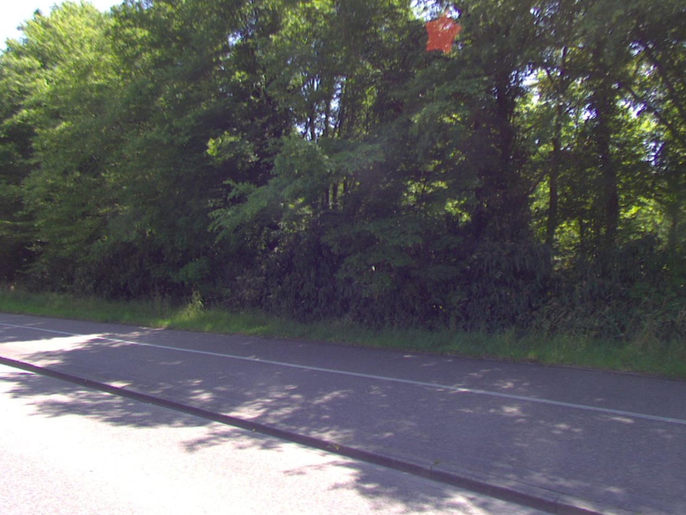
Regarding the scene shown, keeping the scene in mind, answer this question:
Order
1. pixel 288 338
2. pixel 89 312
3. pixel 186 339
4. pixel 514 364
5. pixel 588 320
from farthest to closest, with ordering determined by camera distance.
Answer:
pixel 89 312 > pixel 186 339 > pixel 288 338 > pixel 588 320 > pixel 514 364

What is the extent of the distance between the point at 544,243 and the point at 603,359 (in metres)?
4.35

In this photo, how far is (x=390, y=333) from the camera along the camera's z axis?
11.6 metres

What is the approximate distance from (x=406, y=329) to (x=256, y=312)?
232 inches

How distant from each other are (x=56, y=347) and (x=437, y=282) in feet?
27.9

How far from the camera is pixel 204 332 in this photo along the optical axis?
13.7m

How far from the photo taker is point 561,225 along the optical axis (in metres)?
13.9

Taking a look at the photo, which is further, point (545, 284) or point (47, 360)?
point (545, 284)

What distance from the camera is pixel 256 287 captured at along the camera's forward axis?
17184 mm

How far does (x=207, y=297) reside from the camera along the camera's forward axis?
746 inches

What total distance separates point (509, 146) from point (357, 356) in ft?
26.5

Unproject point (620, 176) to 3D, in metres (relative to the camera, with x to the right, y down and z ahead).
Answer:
(6.19, -1.74, 12.60)

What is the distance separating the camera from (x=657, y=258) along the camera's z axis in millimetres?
11565

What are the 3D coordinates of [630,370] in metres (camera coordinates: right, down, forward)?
(3.97, 1.53, 7.77)

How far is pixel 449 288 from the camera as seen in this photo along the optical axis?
42.6ft

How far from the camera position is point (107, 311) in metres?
18.8

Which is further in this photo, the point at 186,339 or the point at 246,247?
the point at 246,247

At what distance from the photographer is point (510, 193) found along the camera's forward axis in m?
13.5

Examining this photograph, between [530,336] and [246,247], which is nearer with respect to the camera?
[530,336]

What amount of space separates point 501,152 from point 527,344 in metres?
7.05

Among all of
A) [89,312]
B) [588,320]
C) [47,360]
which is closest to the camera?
[47,360]

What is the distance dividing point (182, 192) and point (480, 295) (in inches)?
412

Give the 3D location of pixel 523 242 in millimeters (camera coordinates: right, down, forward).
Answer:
(3931, -315, 12219)
